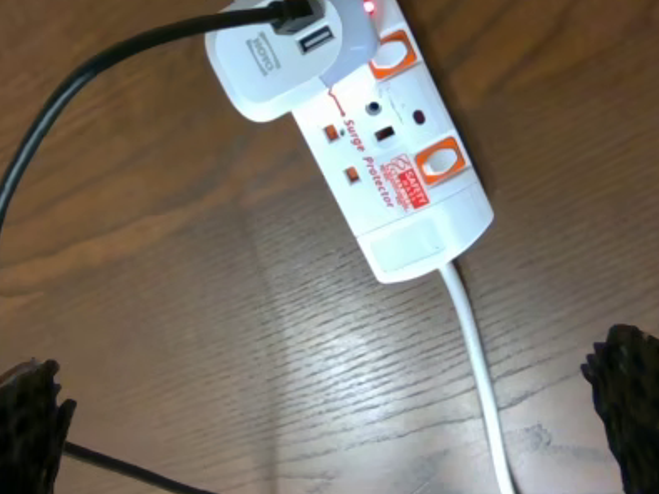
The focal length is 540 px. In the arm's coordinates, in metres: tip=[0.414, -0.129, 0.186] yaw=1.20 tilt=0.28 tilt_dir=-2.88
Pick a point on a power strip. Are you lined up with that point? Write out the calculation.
Power strip: pixel (374, 122)
Going straight down, the gripper lands at: (366, 195)
Offset right in the picture ≈ 0.002 m
Offset up in the picture ≈ 0.035 m
Picture right, in the arm's axes = (cos(yaw), sin(yaw)) = (cos(1.20), sin(1.20)) = (0.362, 0.932)
Picture up, in the arm's axes = (-sin(yaw), cos(yaw)) = (-0.932, 0.362)
Move = offset right × picture right + offset up × picture up = 0.002 × (0.362, 0.932) + 0.035 × (-0.932, 0.362) = (-0.032, 0.015) m
New position = tip + move = (0.414, -0.129) + (-0.032, 0.015) = (0.382, -0.114) m
Length of the move = √((-0.032)² + 0.015²) = 0.035 m
Lined up (within 0.02 m)? 0.035 ≥ 0.02, so no
